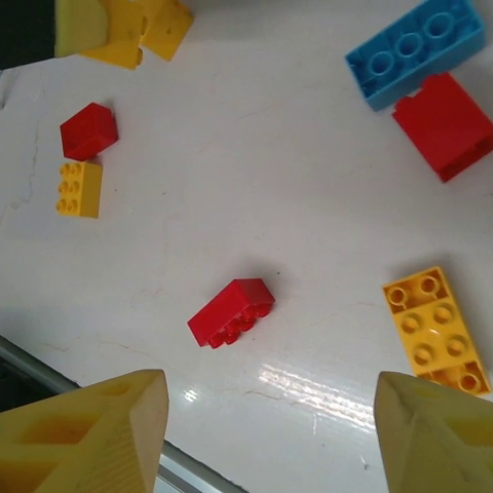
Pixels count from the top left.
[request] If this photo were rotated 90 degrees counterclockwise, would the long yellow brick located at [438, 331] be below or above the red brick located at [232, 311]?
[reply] above
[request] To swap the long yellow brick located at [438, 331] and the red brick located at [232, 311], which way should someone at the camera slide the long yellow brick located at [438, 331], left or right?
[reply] left
